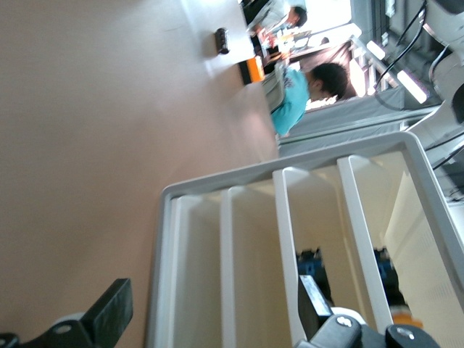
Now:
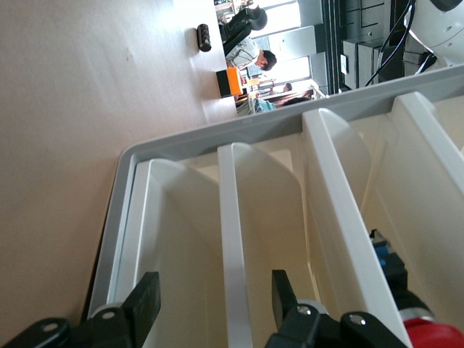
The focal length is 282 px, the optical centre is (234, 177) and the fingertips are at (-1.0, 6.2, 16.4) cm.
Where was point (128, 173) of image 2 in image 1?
[165, 210]
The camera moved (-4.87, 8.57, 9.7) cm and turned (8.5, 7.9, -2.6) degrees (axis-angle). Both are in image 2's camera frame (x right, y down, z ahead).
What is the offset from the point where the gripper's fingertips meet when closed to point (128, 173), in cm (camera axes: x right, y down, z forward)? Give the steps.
Same point in image 1: (165, 210)
Lens distortion: small
With the camera's turn undone = (165, 210) rotated by (-8.5, -7.9, 2.6) degrees = (117, 252)
Disparity in y = 252 - 173 = 79 px
Pixels from centre = 252 - 177 = 75 px
Depth = (focal length * move down - pixels from centre * move ahead) / disparity = (282 * 8.57 - 75 * 9.7) / 79 = (2416.74 - 727.5) / 79 = 1689.24 / 79 = 21.4 cm
Right of the camera = (x - centre x) * depth / focal length = (128 - 234) * 21.4 / 282 = -8.0 cm
Down from the camera = (y - centre y) * depth / focal length = (173 - 177) * 21.4 / 282 = -0.3 cm
From the fingertips = (right, down, depth) - fingertips = (-8.0, -0.3, 21.4) - (-1.0, 6.2, 16.4) = (-7.0, -6.5, 5.0) cm
Between the fingers? no
